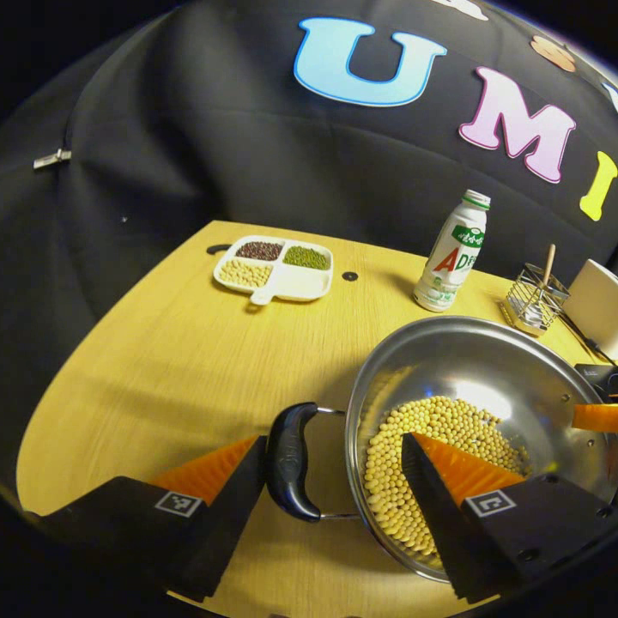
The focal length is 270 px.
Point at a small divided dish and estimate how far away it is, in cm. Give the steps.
Location: (296, 281)
Edge pixels: (215, 265), (331, 278)
Apparent size = √((331 − 215)² + (278 − 265)²) = 117 px
Real size ≈ 16.4 cm
Depth = focal length × real size ÷ apparent size = 270 × 16.4 ÷ 117 = 37.8 cm
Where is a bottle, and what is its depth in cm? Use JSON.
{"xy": [457, 247], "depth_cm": 33.5}
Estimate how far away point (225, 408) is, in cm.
20.2
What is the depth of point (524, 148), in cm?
44.6
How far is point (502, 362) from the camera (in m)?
0.26
